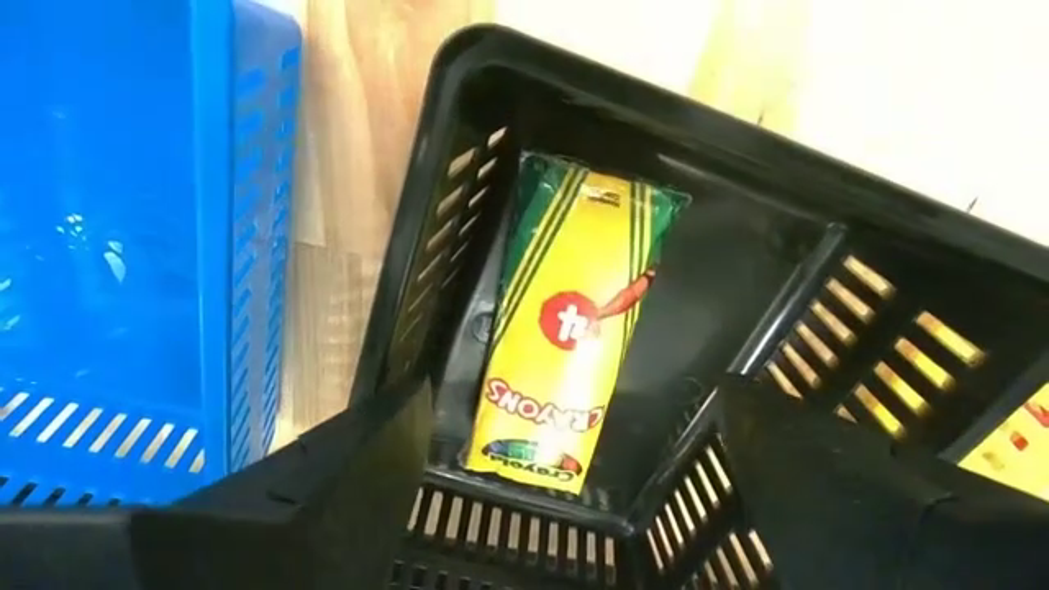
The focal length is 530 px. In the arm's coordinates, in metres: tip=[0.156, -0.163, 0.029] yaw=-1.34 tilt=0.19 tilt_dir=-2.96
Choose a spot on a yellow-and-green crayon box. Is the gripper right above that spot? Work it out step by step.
Yellow-and-green crayon box: at (566, 322)
Going straight down, the gripper lands at: (571, 325)
Offset right in the picture ≈ -0.001 m
Offset up in the picture ≈ 0.001 m
Picture right, in the arm's axes = (cos(yaw), sin(yaw)) = (cos(-1.34), sin(-1.34)) = (0.229, -0.973)
Picture up, in the arm's axes = (-sin(yaw), cos(yaw)) = (0.973, 0.229)
Move = offset right × picture right + offset up × picture up = -0.001 × (0.229, -0.973) + 0.001 × (0.973, 0.229) = (0.001, 0.001) m
New position = tip + move = (0.156, -0.163) + (0.001, 0.001) = (0.157, -0.162) m
Distance to move = √(0.001² + 0.001²) = 0.001 m
Lined up (within 0.02 m)? 0.001 < 0.02, so yes
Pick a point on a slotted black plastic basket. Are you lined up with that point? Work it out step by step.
Slotted black plastic basket: at (853, 279)
Going straight down, the gripper lands at: (571, 325)
Offset right in the picture ≈ 0.067 m
Offset up in the picture ≈ 0.012 m
Picture right, in the arm's axes = (cos(yaw), sin(yaw)) = (cos(-1.34), sin(-1.34)) = (0.229, -0.973)
Picture up, in the arm's axes = (-sin(yaw), cos(yaw)) = (0.973, 0.229)
Move = offset right × picture right + offset up × picture up = 0.067 × (0.229, -0.973) + 0.012 × (0.973, 0.229) = (0.027, -0.062) m
New position = tip + move = (0.156, -0.163) + (0.027, -0.062) = (0.183, -0.225) m
Distance to move = √(0.027² + (-0.062)²) = 0.068 m
Lined up (within 0.02 m)? 0.068 ≥ 0.02, so no
